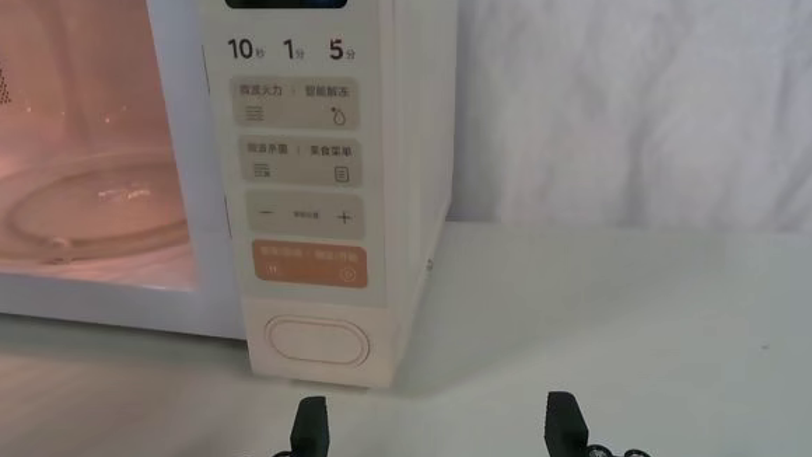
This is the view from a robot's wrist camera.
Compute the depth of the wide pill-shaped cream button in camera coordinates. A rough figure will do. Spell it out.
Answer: Twenty-nine centimetres
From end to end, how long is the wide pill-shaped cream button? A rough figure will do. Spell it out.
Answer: Six centimetres
